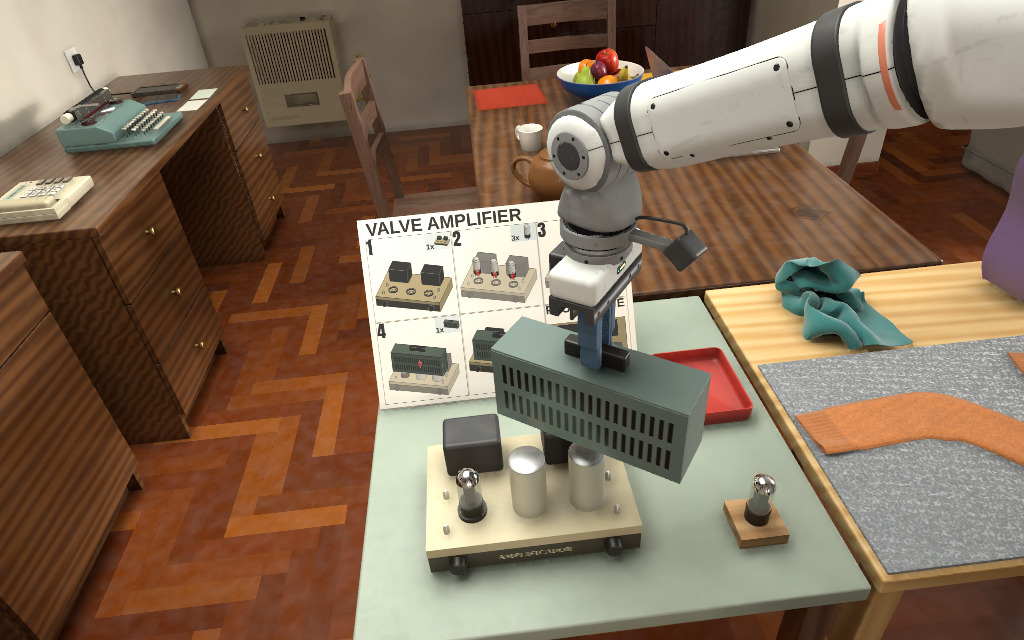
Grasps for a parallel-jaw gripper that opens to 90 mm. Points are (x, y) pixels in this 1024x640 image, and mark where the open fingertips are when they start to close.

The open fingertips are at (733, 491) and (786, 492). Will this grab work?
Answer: Yes

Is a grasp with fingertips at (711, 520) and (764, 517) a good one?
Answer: No

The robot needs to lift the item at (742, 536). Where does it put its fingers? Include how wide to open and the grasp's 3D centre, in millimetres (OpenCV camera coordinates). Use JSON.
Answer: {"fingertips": [[741, 497], [779, 492]], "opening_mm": 47, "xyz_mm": [302, 213, 794]}

